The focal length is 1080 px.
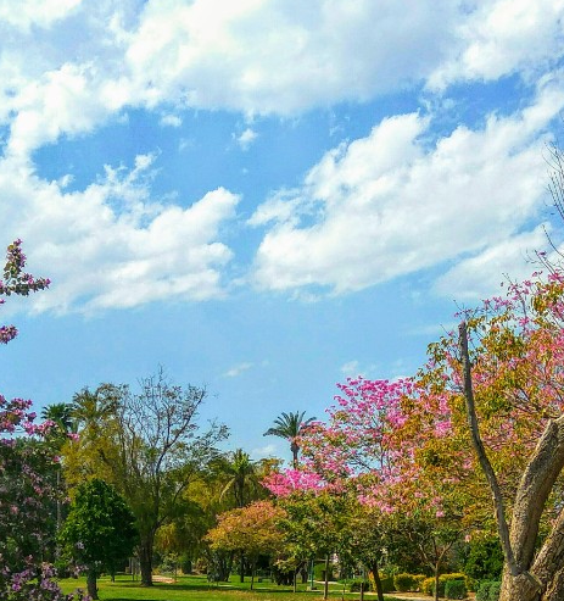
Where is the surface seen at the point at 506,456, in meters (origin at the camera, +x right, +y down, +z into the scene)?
(3.27, 2.30, 16.23)

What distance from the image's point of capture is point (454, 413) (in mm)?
16501

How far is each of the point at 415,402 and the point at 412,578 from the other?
139 ft

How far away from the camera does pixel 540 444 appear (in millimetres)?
10989

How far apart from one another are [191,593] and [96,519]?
866 centimetres

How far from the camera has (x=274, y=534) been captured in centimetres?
5990

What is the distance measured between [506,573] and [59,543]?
14.4 ft

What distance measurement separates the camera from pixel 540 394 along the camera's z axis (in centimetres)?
1601

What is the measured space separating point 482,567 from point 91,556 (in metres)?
16.5

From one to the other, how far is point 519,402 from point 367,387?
14156mm

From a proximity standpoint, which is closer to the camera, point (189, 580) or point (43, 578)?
point (43, 578)

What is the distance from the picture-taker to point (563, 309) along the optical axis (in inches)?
609

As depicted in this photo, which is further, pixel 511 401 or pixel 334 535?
pixel 334 535

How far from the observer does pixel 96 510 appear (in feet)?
153

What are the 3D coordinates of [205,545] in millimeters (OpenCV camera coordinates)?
(-5098, 16281, 71466)

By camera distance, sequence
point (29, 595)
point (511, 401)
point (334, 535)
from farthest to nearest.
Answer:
point (334, 535) > point (511, 401) > point (29, 595)

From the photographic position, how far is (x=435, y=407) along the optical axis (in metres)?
18.0

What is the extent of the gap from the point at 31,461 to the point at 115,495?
130ft

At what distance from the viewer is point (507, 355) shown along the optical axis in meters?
15.5

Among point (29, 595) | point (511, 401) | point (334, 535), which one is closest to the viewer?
point (29, 595)

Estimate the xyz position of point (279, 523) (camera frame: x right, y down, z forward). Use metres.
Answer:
(-0.09, 7.06, 34.25)

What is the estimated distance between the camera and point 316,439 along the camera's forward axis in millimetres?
31359

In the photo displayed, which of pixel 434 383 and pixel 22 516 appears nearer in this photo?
pixel 22 516
